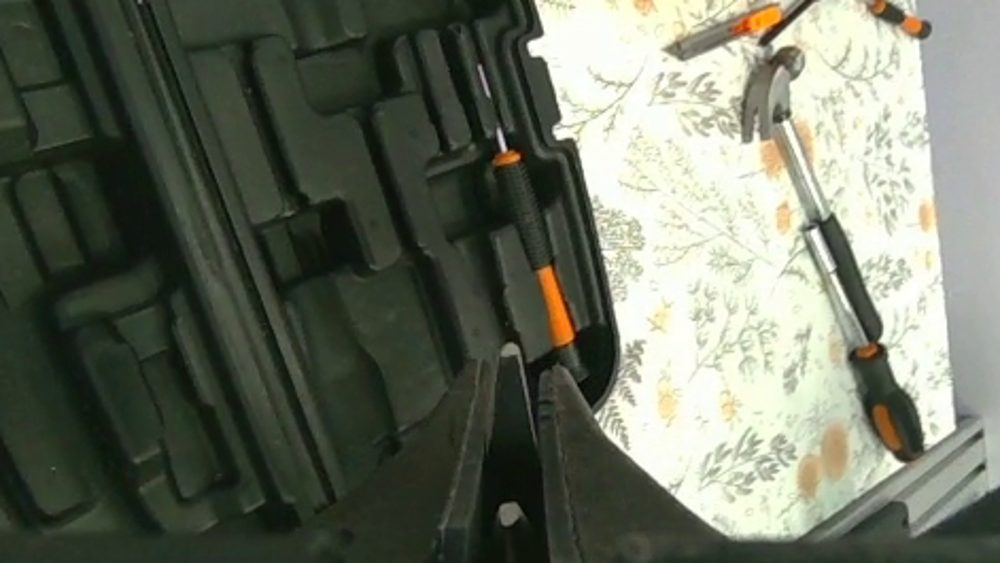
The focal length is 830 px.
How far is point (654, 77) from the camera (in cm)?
42.6
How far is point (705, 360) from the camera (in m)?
0.446
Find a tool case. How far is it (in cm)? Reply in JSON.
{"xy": [187, 247], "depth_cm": 21.8}
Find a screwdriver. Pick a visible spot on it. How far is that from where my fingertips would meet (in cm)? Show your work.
Where the fingertips would meet: pixel (515, 382), depth ≈ 14.9 cm
Screwdriver: pixel (510, 171), depth ≈ 31.2 cm
Ahead = object depth − fingertip depth = 31.2 − 14.9 = 16.3 cm
Right of the fingertips ≈ -0.6 cm
Down from the fingertips ≈ -5.9 cm
Total distance = √(ahead² + right² + down²) = √(16.3² + (-0.6)² + (-5.9)²) = 17.3 cm
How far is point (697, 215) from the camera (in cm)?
44.7
